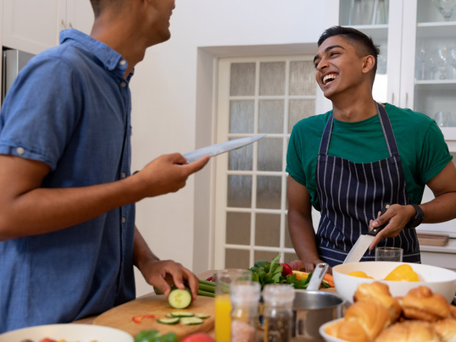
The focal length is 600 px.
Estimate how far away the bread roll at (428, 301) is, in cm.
95.7
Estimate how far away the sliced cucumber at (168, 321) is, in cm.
119.3
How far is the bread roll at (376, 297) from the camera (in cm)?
98.9
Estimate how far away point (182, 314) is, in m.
1.248
